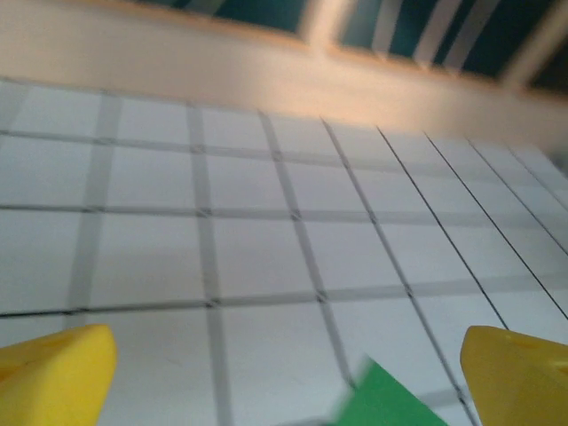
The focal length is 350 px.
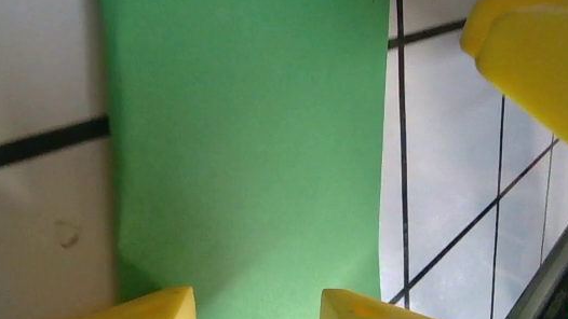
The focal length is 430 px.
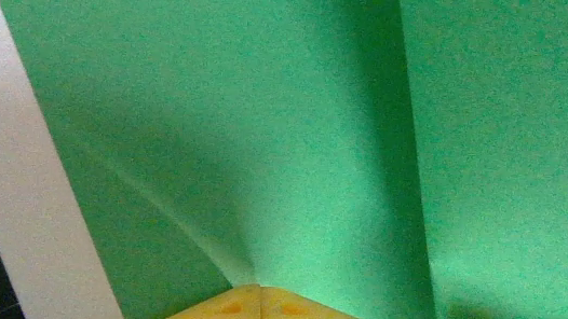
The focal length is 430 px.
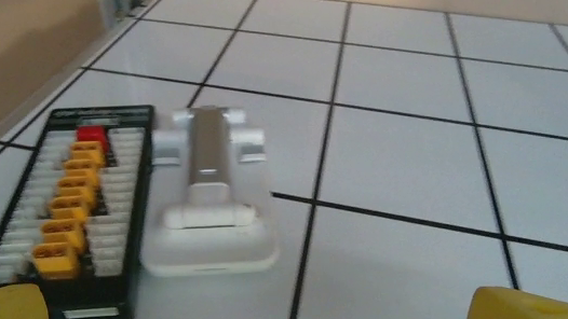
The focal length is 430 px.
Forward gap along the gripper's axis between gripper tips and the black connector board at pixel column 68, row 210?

about 101 mm

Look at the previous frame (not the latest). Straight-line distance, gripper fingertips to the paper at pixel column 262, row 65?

about 52 mm

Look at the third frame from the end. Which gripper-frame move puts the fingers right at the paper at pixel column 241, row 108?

4 mm to the left / 37 mm up / 27 mm forward

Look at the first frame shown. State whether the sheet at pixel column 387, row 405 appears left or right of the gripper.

right

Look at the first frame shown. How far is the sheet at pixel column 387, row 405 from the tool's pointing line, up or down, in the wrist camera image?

182 mm down

